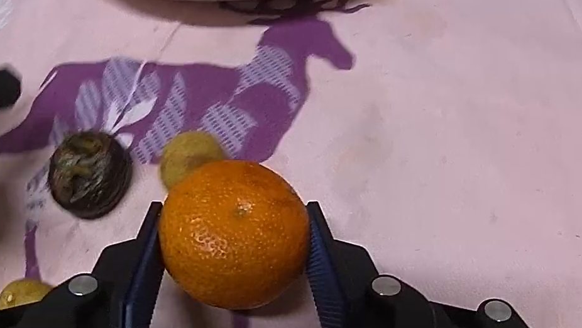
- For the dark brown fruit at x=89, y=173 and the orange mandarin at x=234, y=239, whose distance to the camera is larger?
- the dark brown fruit
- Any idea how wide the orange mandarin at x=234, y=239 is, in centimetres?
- approx. 4 cm
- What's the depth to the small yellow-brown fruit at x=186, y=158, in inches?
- approx. 5 in
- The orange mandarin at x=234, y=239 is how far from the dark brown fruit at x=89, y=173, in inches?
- approx. 3 in
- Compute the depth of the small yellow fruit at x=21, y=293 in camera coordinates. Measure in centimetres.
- approx. 10 cm
